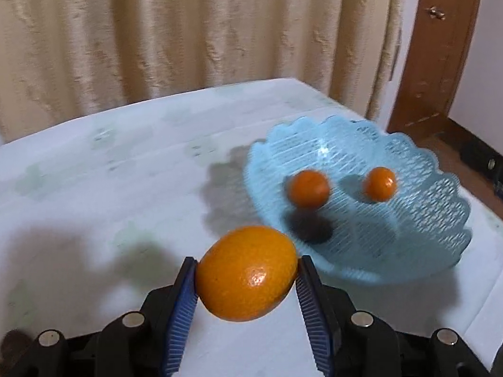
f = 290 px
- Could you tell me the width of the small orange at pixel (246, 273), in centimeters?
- 4.2 cm
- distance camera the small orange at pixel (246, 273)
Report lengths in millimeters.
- 102 mm
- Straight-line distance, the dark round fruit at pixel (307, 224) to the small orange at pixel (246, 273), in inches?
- 6.3 in
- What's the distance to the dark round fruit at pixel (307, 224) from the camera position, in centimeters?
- 25.4 cm
